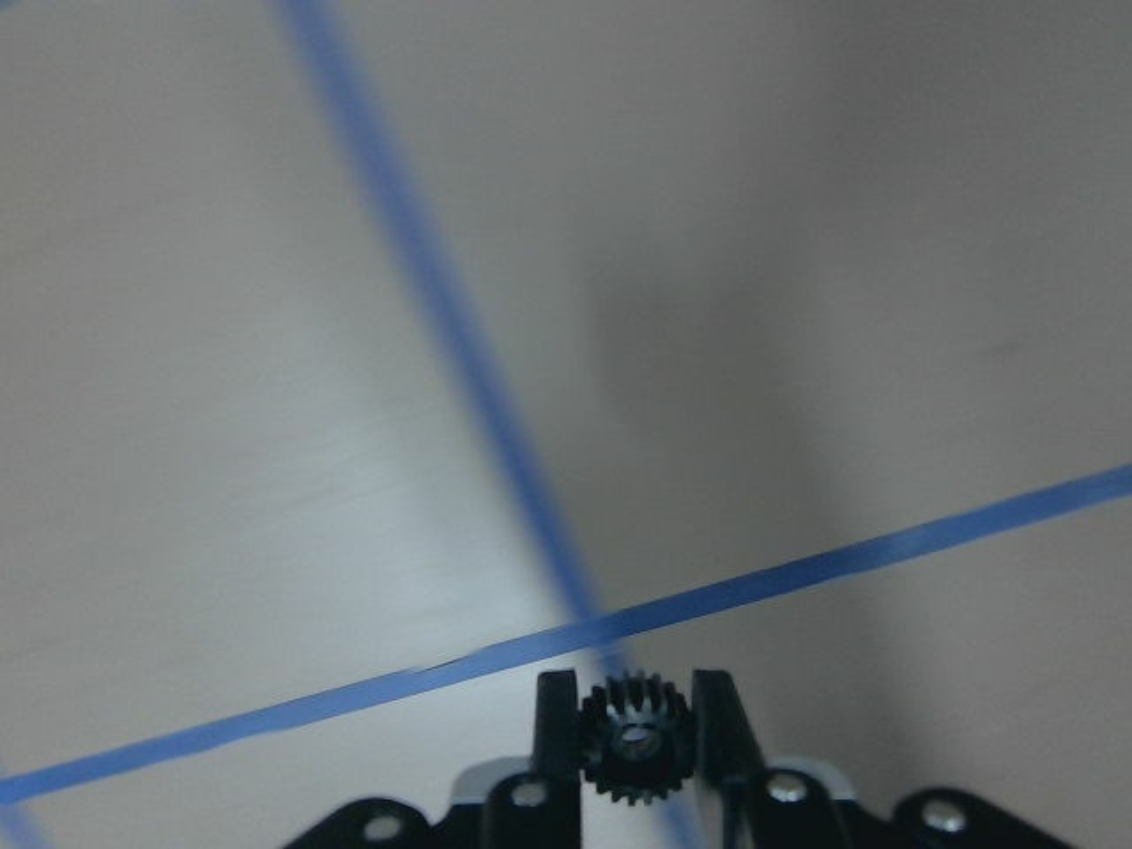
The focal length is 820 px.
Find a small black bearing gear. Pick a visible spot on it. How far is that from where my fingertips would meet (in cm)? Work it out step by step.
Where the fingertips would meet: pixel (634, 722), depth ≈ 16.0 cm
Small black bearing gear: pixel (639, 738), depth ≈ 13.6 cm
Forward = object depth - fingertip depth = 13.6 - 16.0 = -2.4 cm
Right of the fingertips ≈ -0.1 cm
Down from the fingertips ≈ -0.6 cm
Straight-line distance = √(forward² + right² + down²) = √((-2.4)² + (-0.1)² + (-0.6)²) = 2.5 cm
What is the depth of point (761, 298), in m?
0.252
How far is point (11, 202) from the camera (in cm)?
26.0
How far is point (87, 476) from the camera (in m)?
0.282
